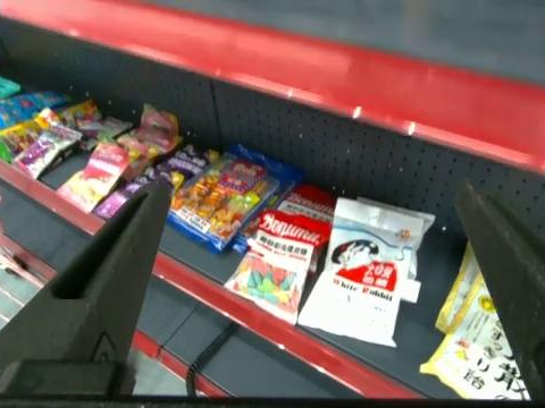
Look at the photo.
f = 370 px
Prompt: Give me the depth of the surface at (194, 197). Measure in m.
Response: about 0.703 metres

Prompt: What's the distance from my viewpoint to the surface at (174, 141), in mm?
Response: about 878 millimetres

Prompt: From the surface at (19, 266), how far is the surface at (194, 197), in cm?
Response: about 73.2 centimetres

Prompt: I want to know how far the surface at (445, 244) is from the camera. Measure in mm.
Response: about 648 millimetres

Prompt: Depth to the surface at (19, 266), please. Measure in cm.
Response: about 109.4 centimetres

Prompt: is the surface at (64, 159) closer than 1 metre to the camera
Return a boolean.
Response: true

